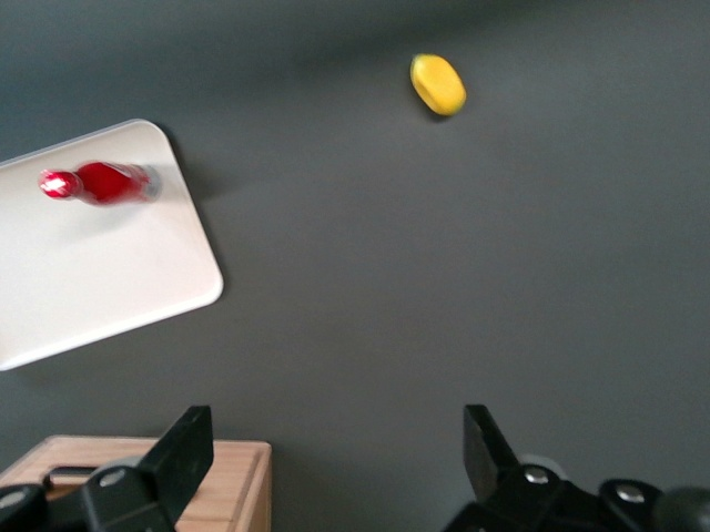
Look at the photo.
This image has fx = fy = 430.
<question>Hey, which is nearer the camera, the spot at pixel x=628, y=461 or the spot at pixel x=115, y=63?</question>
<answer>the spot at pixel x=115, y=63</answer>
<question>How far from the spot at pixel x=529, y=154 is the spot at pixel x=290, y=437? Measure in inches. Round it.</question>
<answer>approximately 22 in</answer>
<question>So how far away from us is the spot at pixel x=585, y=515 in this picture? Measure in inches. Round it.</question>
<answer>approximately 3 in</answer>
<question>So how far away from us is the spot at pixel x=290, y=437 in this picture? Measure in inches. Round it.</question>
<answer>approximately 26 in</answer>
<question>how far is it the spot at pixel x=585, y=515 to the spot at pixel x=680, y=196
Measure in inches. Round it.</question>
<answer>approximately 28 in</answer>
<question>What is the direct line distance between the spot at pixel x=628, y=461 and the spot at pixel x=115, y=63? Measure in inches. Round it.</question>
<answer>approximately 39 in</answer>
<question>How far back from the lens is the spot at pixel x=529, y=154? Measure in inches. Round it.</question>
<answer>approximately 24 in</answer>
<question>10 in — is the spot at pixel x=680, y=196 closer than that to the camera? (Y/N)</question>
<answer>N</answer>
